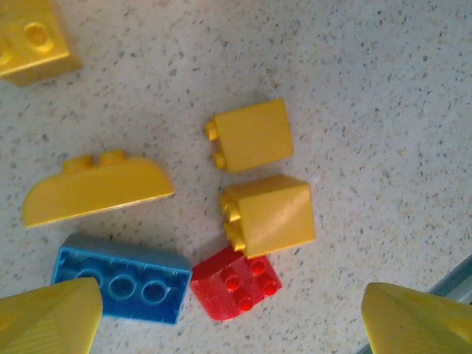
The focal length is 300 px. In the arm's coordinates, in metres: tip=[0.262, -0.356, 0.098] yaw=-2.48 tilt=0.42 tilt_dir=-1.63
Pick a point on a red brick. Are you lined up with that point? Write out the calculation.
Red brick: pixel (236, 284)
Going straight down, the gripper lands at: (190, 223)
Offset right in the image: about 0.021 m
Offset up in the image: about -0.029 m
Image right, in the arm's axes = (cos(yaw), sin(yaw)) = (cos(-2.48), sin(-2.48)) = (-0.789, -0.614)
Image up, in the arm's axes = (-sin(yaw), cos(yaw)) = (0.614, -0.789)
Move = offset right * image right + offset up * image up = 0.021 * (-0.789, -0.614) + (-0.029) * (0.614, -0.789) = (-0.034, 0.010) m
Goal = tip + move = (0.262, -0.356) + (-0.034, 0.010) = (0.228, -0.346) m
Length of the move = sqrt((-0.034)^2 + 0.010^2) = 0.035 m
Lined up (within 0.02 m)? 0.035 >= 0.02, so no
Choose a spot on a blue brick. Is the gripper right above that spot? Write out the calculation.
Blue brick: pixel (122, 279)
Going straight down, the gripper lands at: (190, 223)
Offset right in the image: about -0.037 m
Offset up in the image: about -0.022 m
Image right, in the arm's axes = (cos(yaw), sin(yaw)) = (cos(-2.48), sin(-2.48)) = (-0.789, -0.614)
Image up, in the arm's axes = (-sin(yaw), cos(yaw)) = (0.614, -0.789)
Move = offset right * image right + offset up * image up = -0.037 * (-0.789, -0.614) + (-0.022) * (0.614, -0.789) = (0.016, 0.040) m
Goal = tip + move = (0.262, -0.356) + (0.016, 0.040) = (0.278, -0.316) m
Length of the move = sqrt(0.016^2 + 0.040^2) = 0.043 m
Lined up (within 0.02 m)? 0.043 >= 0.02, so no
